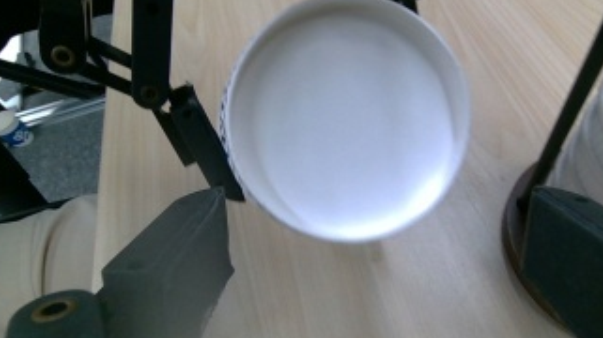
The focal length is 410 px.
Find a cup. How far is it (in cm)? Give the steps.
Location: (344, 124)
Opposite edges: (237, 62), (456, 171)
Size in the image = √((456 - 237)² + (171 - 62)²) = 245 px
Real size ≈ 5.7 cm
Distance from the camera = focal length · real size / size in the image = 410 · 5.7 / 245 = 9.5 cm
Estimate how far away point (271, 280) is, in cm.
20.8
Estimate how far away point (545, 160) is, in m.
0.17
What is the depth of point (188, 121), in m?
0.12
